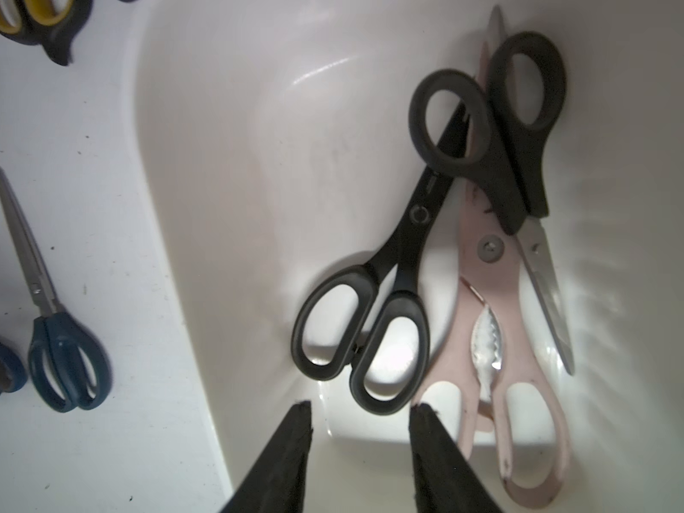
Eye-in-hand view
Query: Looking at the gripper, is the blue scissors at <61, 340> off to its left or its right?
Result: left
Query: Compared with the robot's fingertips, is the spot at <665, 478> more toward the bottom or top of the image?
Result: bottom
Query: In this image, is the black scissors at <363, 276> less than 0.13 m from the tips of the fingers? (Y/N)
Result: Y
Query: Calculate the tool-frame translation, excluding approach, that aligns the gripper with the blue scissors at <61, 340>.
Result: left: 209 mm; down: 54 mm
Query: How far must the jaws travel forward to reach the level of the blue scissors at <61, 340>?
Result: 92 mm
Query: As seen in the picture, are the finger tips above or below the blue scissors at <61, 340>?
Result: below
